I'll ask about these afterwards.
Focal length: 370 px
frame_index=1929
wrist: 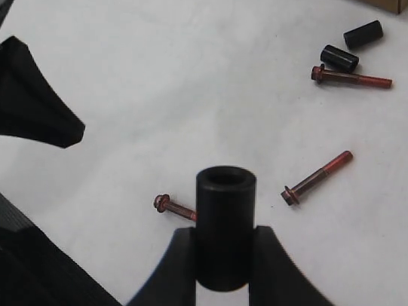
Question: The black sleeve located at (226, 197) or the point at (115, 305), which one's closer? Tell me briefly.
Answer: The black sleeve located at (226, 197) sits closer.

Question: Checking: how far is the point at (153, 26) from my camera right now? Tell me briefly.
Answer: I'd say 51.1 centimetres.

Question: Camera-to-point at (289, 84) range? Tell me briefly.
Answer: Close to 39.5 centimetres.

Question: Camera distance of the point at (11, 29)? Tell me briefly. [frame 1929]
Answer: The camera is 65.1 centimetres from the point at (11, 29).

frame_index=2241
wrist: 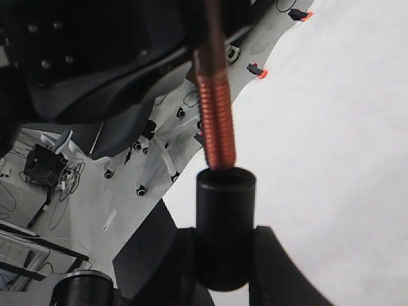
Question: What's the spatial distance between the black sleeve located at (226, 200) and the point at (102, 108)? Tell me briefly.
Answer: Roughly 4.4 centimetres in a straight line.

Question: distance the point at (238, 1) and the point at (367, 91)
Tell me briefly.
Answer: It's about 43.6 centimetres.

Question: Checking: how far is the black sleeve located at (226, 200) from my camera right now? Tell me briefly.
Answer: Looks like 10.1 centimetres.

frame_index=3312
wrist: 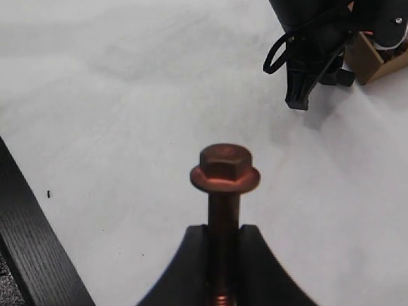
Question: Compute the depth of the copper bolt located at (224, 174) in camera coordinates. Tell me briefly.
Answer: It's 9.4 centimetres away.

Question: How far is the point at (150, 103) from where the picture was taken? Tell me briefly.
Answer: Depth: 45.3 centimetres.

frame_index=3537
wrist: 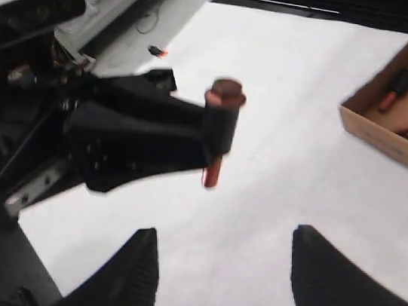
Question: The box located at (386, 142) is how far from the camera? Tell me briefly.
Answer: 42.5 centimetres, roughly.

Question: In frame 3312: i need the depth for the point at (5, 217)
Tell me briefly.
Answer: That's 40.4 centimetres.

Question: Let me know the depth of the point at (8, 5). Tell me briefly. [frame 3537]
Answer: I'd say 18.2 centimetres.

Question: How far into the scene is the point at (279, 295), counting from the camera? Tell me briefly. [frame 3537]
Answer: Close to 42.1 centimetres.

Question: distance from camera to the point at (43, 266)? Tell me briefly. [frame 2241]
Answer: About 301.3 centimetres from the camera.

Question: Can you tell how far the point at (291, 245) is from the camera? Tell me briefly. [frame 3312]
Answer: I'd say 40.2 centimetres.

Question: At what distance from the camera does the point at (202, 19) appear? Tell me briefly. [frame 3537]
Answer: I'd say 81.2 centimetres.

